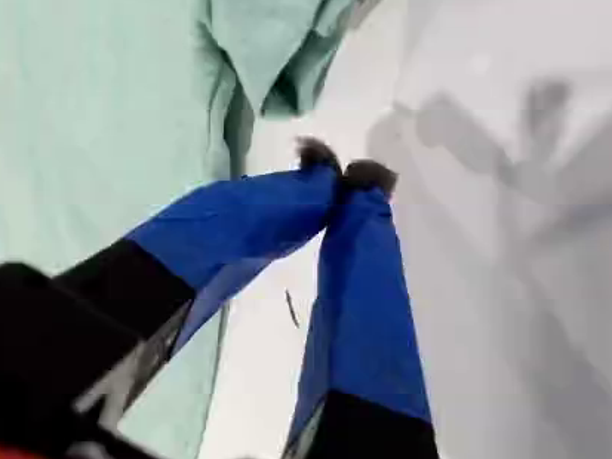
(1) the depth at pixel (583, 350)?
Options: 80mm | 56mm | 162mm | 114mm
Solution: 162mm
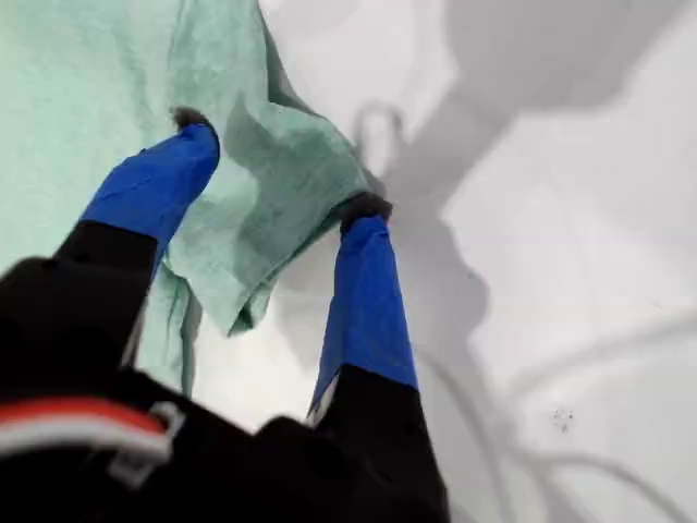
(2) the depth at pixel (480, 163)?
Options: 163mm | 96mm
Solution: 163mm
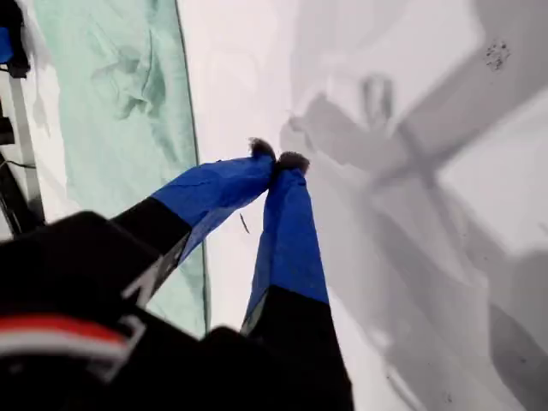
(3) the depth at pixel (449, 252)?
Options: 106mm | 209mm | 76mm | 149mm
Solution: 149mm
